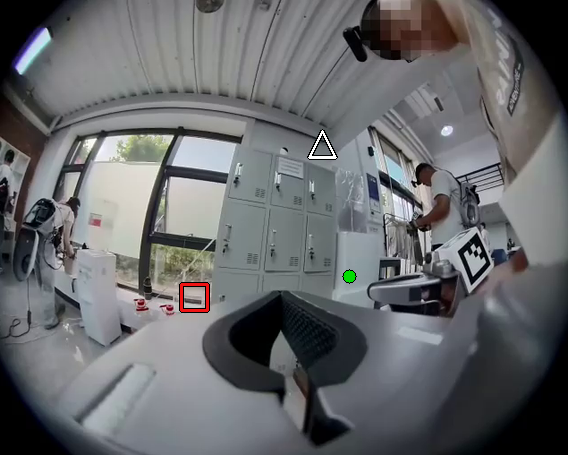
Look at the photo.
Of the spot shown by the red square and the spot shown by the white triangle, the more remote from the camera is the spot shown by the white triangle.
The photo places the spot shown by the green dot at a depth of 1.03 m.
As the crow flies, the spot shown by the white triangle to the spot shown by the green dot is 1.85 m.
